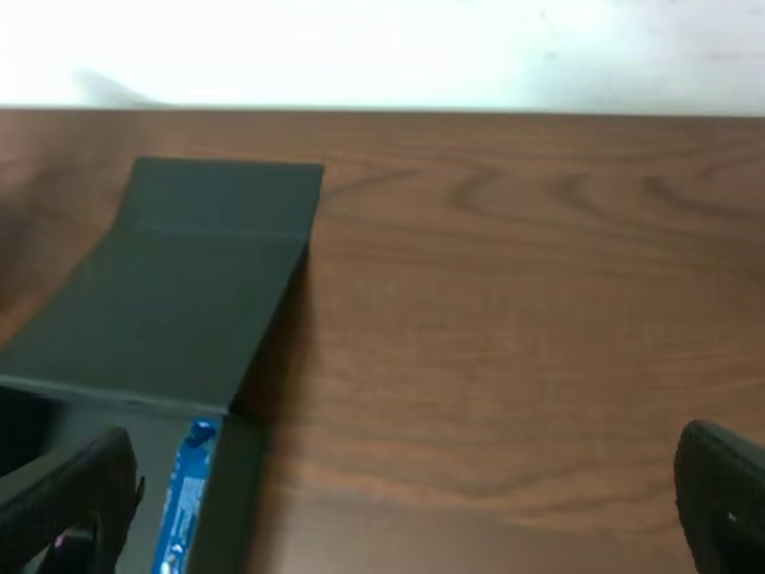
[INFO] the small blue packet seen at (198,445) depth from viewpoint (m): 0.408
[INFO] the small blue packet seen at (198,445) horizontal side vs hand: left
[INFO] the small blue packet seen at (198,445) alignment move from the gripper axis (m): left: 0.147 / down: 0.222
